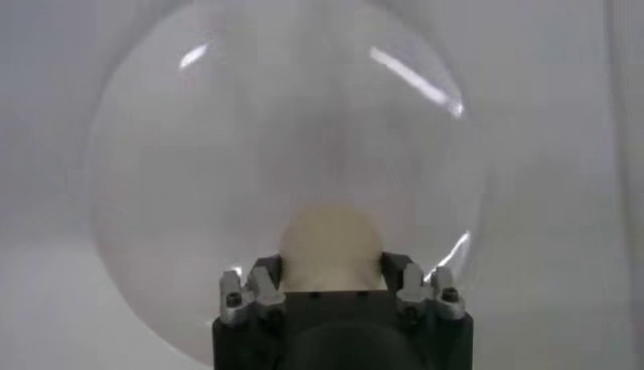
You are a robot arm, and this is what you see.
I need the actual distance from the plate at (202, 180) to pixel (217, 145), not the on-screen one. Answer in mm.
Approximately 32 mm
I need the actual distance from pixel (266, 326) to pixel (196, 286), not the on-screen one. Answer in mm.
Approximately 155 mm
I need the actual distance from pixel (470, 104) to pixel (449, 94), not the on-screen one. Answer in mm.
Approximately 36 mm
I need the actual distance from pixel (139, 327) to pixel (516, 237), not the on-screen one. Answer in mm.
Approximately 345 mm
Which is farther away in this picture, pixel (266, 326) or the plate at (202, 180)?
The plate at (202, 180)
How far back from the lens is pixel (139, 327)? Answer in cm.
Approximately 27.2 cm
